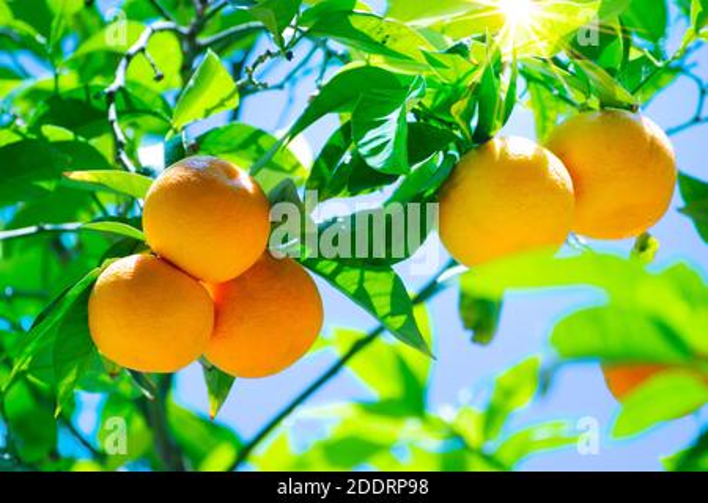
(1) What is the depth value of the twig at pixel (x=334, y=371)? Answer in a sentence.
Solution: The camera's distance to the twig at pixel (x=334, y=371) comes out to 121.7 centimeters.
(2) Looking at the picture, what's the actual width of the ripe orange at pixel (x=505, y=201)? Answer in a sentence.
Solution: Side to side, the width of the ripe orange at pixel (x=505, y=201) is about 7.3 centimeters.
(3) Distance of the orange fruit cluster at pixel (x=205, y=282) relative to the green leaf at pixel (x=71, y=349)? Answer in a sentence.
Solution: The vector from the green leaf at pixel (x=71, y=349) to the orange fruit cluster at pixel (x=205, y=282) has a length of 8.3 centimeters.
